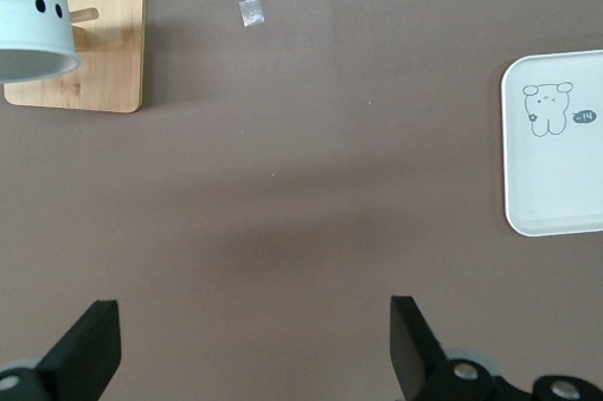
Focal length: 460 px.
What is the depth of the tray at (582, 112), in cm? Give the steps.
Physical size ≈ 21.7 cm
Edge pixels: (581, 53), (585, 231)
Size in pixels = sqrt((585 - 581)^2 + (231 - 53)^2) = 178 px
Distance from the camera = focal length * physical size / size in pixels = 460 * 21.7 / 178 = 56.1 cm
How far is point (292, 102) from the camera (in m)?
0.548
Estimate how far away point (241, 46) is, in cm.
54.1
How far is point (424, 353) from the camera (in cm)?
11.5
